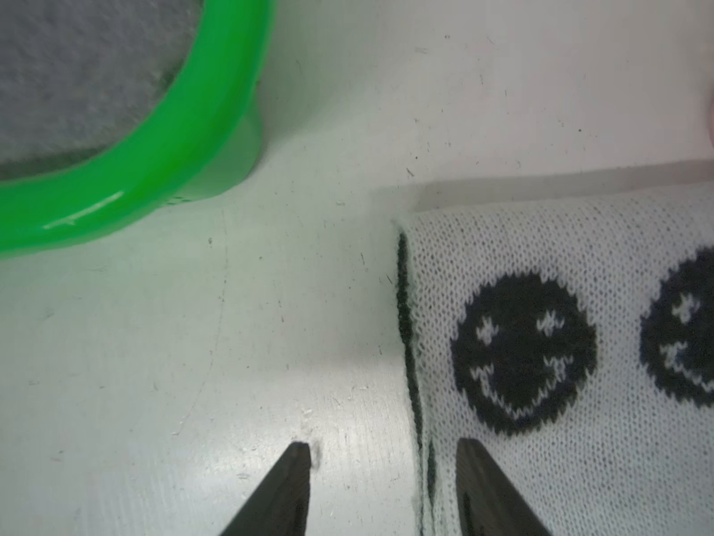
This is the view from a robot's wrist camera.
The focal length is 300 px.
Input: Could you estimate how far the spot at (600, 293) is from the camera? Roughly is fine.
Output: The range from the camera to the spot at (600, 293) is 128 mm.
Input: Figure out whether the spot at (35, 145) or the spot at (399, 74) is nearer the camera.
Output: Checking the spot at (399, 74) against the spot at (35, 145), the one with less depth is the spot at (35, 145).
Input: How far away does the spot at (381, 510) sit from the point where this was shot? Roughly is fine.
Output: The spot at (381, 510) sits 149 mm from the camera.
Input: If I'm looking through this camera, how far away is the spot at (30, 329)? Roughly is fine.
Output: The spot at (30, 329) is at a depth of 146 mm.
Input: Distance of the spot at (269, 433) from the lens? Roughly is fine.
Output: The range from the camera to the spot at (269, 433) is 148 mm.
Input: What's the range from the camera to the spot at (417, 202)? Roughly is fine.
Output: The distance from the camera to the spot at (417, 202) is 151 mm.
Input: Distance from the spot at (381, 510) to the spot at (269, 433)? Roughly is fine.
Output: Measured point to point, the spot at (269, 433) and the spot at (381, 510) are 67 mm apart.
